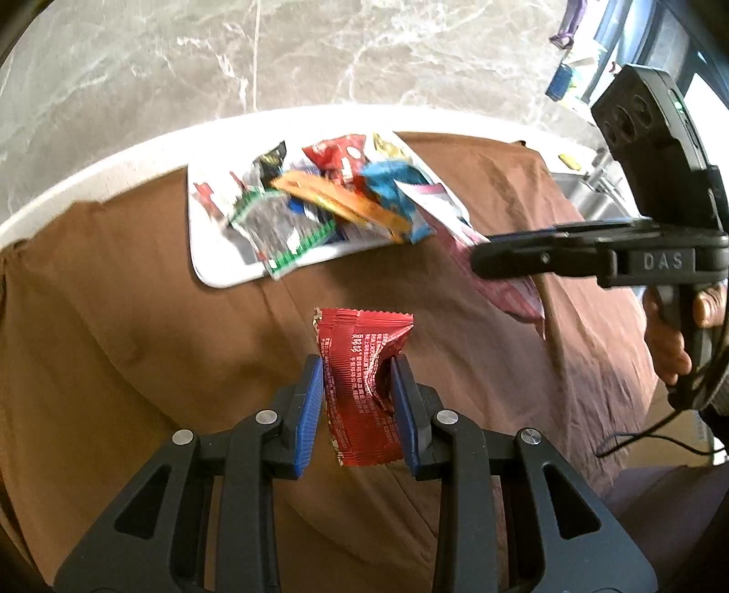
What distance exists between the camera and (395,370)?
0.108 meters

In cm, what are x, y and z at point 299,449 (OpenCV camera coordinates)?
(-1.6, 4.2, 6.9)

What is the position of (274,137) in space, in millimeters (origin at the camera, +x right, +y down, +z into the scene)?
(-109, -205, 318)

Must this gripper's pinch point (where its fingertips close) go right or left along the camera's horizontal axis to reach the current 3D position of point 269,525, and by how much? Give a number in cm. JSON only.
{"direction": "left", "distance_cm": 1.9}

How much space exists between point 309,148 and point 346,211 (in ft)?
0.378

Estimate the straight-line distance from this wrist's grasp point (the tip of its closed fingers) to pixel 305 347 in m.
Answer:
0.103

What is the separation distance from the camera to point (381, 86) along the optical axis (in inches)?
12.93

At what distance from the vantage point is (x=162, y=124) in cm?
21.5

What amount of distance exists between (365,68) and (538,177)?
1.429ft

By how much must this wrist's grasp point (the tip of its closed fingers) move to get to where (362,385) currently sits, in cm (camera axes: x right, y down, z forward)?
(0.2, 0.4, -1.2)

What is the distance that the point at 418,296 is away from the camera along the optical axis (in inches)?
10.68

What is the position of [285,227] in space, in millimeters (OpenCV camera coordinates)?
(-59, -56, 222)

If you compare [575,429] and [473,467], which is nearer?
[473,467]

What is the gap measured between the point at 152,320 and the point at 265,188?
0.160 metres

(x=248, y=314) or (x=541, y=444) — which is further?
(x=248, y=314)

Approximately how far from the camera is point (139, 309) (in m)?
0.204

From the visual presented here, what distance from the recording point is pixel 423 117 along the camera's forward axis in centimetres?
40.0

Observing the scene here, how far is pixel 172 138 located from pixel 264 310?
241mm

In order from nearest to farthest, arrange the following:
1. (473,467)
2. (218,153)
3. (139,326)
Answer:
(473,467) < (139,326) < (218,153)

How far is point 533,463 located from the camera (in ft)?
0.179

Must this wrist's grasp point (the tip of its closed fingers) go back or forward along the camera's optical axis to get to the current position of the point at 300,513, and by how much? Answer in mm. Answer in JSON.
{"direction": "forward", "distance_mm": 27}

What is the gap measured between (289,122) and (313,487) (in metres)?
0.396

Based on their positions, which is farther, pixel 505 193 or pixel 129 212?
pixel 505 193

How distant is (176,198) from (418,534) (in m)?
0.404

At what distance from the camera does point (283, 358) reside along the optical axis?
216 mm

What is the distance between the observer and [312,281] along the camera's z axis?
25.6 cm

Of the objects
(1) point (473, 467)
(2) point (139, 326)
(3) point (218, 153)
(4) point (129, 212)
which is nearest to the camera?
(1) point (473, 467)
